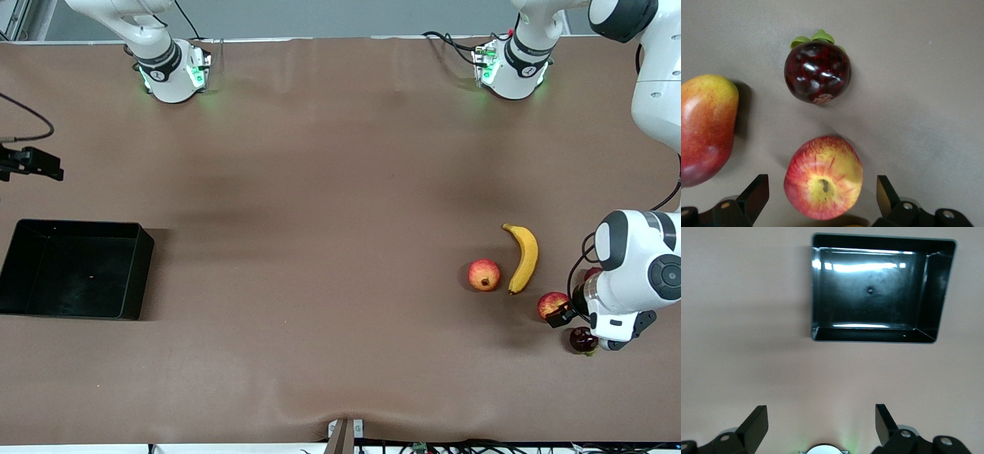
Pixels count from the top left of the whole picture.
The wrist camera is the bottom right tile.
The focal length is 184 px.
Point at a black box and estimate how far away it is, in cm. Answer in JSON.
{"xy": [936, 288], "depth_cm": 47.1}
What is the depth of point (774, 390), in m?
0.611
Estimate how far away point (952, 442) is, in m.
0.093
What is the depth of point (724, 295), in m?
0.512
